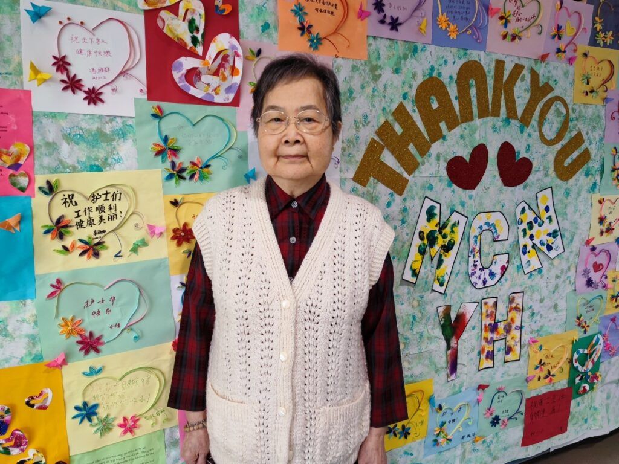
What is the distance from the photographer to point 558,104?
1.58 metres

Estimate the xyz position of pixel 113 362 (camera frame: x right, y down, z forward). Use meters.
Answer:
(-0.49, 0.32, 1.07)

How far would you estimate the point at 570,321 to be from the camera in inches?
69.5

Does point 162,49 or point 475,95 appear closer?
point 162,49

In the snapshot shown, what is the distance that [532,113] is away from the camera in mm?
1529

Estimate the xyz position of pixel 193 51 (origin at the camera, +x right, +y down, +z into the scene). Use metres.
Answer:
(-0.28, -0.44, 1.04)

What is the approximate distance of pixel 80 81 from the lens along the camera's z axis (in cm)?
95

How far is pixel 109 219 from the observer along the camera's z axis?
1.02 m

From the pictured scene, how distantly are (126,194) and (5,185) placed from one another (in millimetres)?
239

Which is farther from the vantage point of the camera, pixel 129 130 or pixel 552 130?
pixel 552 130

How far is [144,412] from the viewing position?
3.65ft

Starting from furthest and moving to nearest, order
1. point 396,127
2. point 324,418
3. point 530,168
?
point 530,168 > point 396,127 > point 324,418

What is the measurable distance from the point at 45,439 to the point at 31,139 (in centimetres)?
70

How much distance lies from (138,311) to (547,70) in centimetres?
157

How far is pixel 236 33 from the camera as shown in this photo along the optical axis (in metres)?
1.08

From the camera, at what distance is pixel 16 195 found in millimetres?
928

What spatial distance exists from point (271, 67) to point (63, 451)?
3.37 ft

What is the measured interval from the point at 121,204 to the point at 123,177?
0.21ft

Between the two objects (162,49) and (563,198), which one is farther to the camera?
(563,198)

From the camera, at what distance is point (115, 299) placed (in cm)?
105

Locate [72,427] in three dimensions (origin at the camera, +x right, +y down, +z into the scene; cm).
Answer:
(-57, 48, 104)

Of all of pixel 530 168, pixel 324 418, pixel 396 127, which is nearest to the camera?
pixel 324 418

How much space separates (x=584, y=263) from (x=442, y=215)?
76cm
